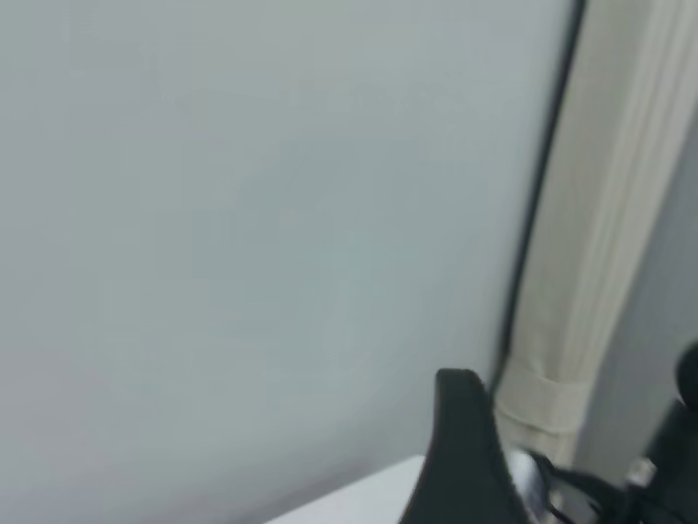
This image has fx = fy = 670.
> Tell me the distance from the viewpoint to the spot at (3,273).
47.9 cm, roughly.
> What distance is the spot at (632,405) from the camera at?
Close to 136.6 cm.
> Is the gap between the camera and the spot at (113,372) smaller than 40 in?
yes
